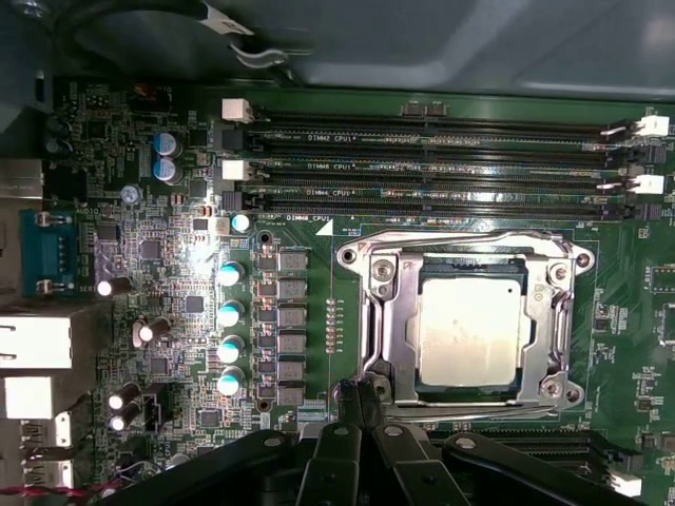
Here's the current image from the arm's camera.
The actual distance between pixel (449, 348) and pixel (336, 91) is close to eleven centimetres.
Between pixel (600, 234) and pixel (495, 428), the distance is nine centimetres.
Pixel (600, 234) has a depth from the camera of seventeen centimetres.
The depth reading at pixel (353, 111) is sixteen centimetres.
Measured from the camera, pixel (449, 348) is sixteen centimetres away.
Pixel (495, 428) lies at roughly seventeen centimetres from the camera.
